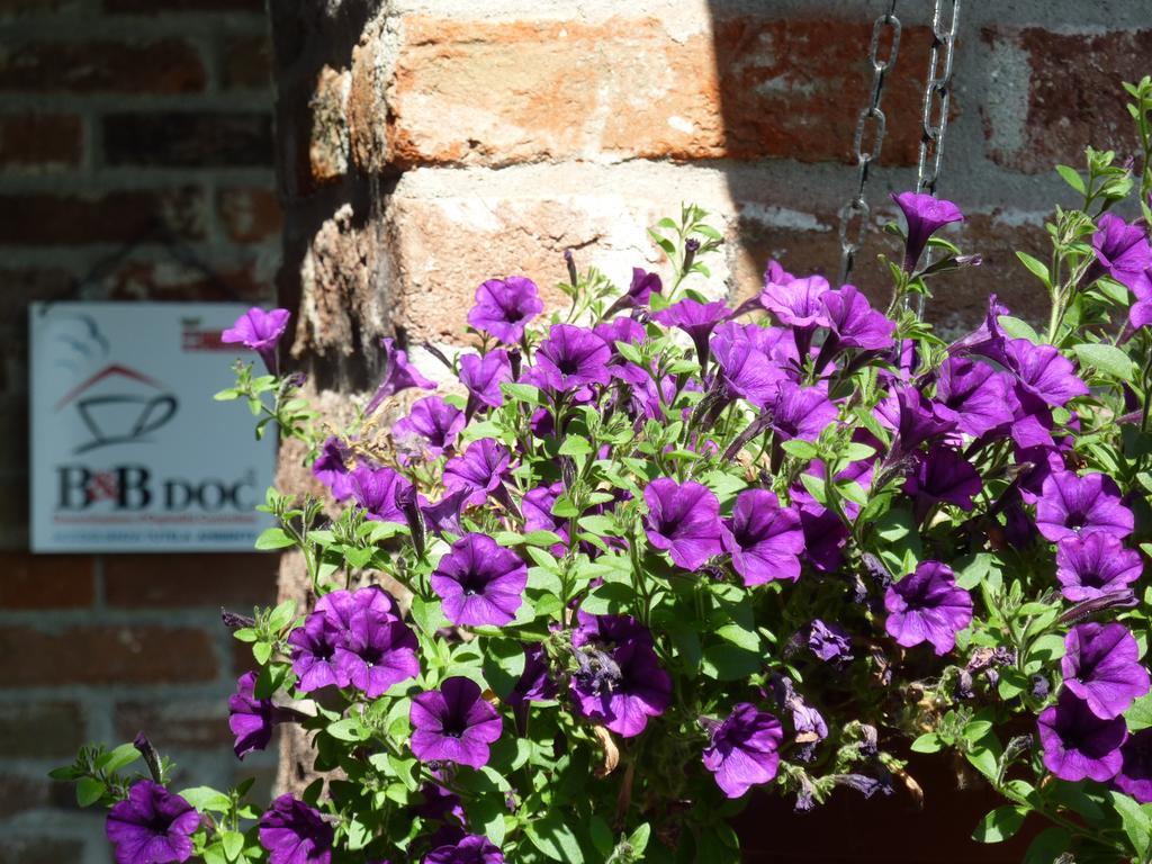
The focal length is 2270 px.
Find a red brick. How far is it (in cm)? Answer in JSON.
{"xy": [644, 89], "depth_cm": 117.1}
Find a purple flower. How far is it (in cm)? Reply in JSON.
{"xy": [618, 674], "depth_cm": 89.8}
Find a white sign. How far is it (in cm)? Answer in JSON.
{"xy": [142, 430], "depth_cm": 233.0}
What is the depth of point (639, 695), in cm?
91.4
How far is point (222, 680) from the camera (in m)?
2.31
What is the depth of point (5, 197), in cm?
228.0
